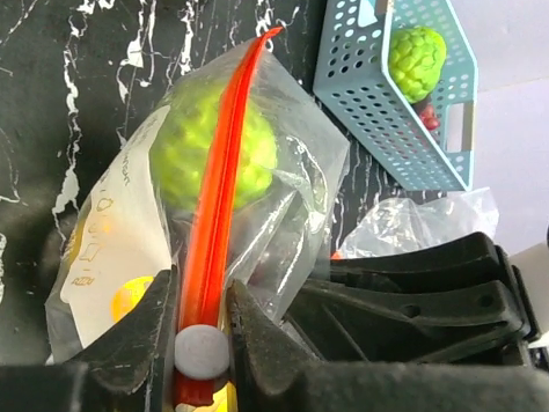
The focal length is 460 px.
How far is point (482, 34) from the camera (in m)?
0.700
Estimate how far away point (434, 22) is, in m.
0.591
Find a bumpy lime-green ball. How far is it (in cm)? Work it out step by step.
Pixel: (417, 58)
Opposite edges: (417, 27), (417, 101)
Apparent size = 101 − 27 = 74 px
Real size ≈ 7.1 cm
Depth = focal length × real size / apparent size = 460 × 7.1 / 74 = 44.1 cm
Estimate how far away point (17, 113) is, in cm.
24.7
